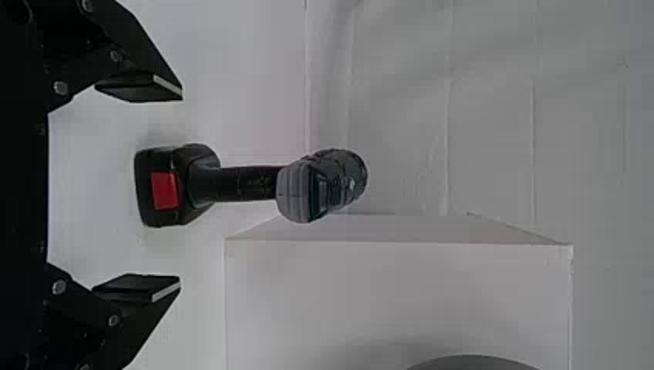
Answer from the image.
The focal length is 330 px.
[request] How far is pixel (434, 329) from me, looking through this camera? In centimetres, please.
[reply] 38.6 centimetres
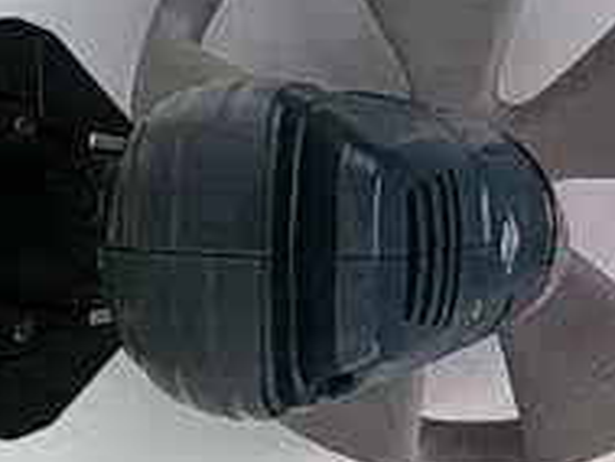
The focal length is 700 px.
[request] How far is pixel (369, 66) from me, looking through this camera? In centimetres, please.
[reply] 35.7 centimetres
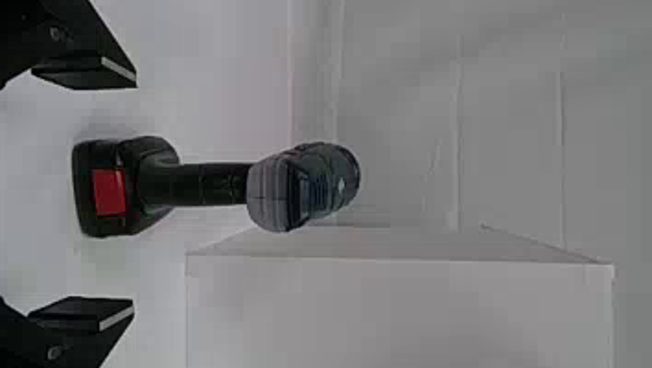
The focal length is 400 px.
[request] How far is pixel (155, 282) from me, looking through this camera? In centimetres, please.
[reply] 34.6 centimetres
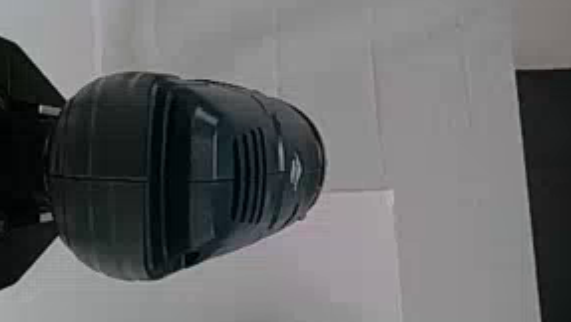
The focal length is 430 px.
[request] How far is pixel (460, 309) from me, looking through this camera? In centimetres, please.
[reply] 102.0 centimetres
